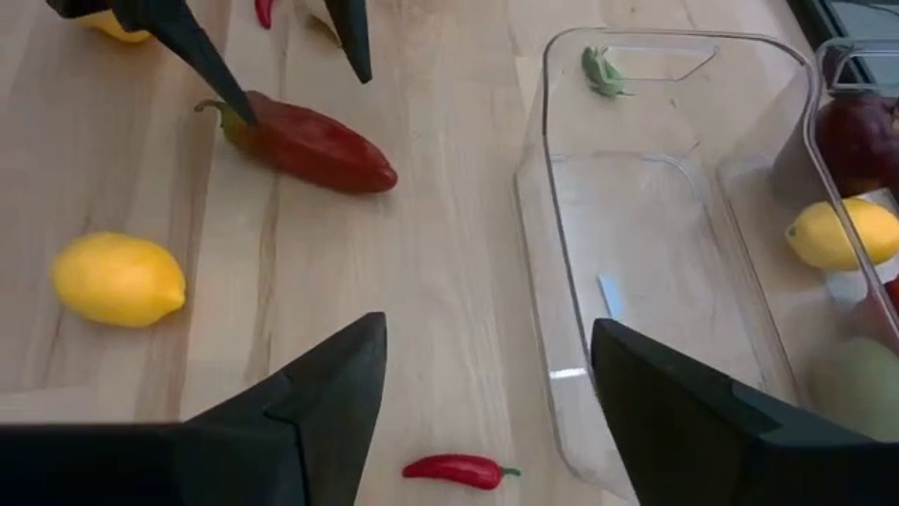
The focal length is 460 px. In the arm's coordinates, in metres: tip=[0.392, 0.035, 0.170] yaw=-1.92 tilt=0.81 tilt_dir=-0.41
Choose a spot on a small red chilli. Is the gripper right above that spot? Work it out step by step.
Small red chilli: pixel (461, 471)
Where the gripper would land: (451, 417)
Error right in the image ~ 0.005 m
Error up in the image ~ -0.029 m
Image right, in the arm's axes = (cos(yaw), sin(yaw)) = (cos(-1.92), sin(-1.92)) = (-0.342, -0.940)
Image up, in the arm's axes = (-sin(yaw), cos(yaw)) = (0.940, -0.342)
Move = error right * image right + error up * image up = 0.005 * (-0.342, -0.940) + (-0.029) * (0.940, -0.342) = (-0.029, 0.005) m
Goal = tip + move = (0.392, 0.035) + (-0.029, 0.005) = (0.363, 0.040) m
Distance to move = sqrt((-0.029)**2 + 0.005**2) = 0.029 m
Lined up (within 0.02 m)? 0.029 >= 0.02, so no
